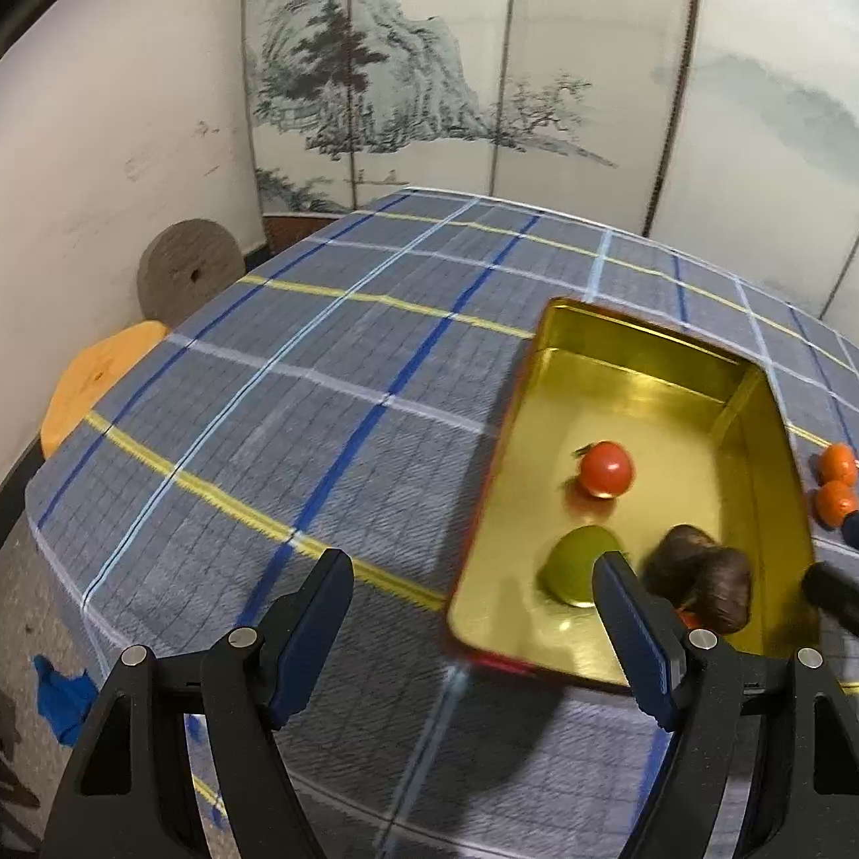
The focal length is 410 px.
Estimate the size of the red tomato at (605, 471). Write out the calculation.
Physical size ~ 3.1 cm
Opposite edges: (605, 441), (605, 497)
Apparent size = 497 - 441 = 56 px
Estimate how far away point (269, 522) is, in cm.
20.0
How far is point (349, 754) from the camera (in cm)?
13.0
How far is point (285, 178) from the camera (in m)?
1.182
